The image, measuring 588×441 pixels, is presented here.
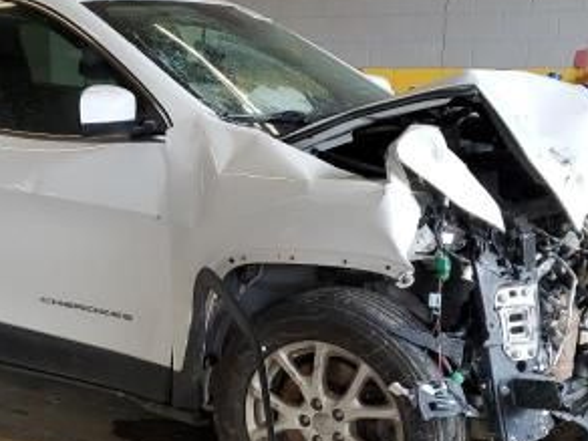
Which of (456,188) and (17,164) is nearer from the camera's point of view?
(456,188)

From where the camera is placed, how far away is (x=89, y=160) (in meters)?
3.32

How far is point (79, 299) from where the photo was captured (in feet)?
11.2

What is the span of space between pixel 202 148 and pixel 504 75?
38.3 inches

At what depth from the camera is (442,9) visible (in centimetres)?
852

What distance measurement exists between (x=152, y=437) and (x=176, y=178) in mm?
1293

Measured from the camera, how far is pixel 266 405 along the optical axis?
3086 millimetres

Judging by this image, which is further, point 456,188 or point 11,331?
point 11,331

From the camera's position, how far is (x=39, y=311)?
3511 mm

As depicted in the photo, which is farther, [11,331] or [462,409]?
[11,331]

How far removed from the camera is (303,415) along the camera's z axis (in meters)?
3.08

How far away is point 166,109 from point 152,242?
0.44 m

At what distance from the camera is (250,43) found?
4.01m

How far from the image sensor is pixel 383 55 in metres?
8.82

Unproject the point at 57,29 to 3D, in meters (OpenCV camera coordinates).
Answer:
(-0.84, -0.68, 3.52)

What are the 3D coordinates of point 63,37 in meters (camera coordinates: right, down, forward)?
(-0.82, -0.65, 3.51)

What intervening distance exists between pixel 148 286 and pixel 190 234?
0.84ft

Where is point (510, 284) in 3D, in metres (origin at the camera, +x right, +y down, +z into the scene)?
(0.64, 0.19, 3.01)

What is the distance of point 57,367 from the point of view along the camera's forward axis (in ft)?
11.6

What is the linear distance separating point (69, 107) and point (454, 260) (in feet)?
4.73

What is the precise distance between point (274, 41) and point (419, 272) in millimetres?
1577
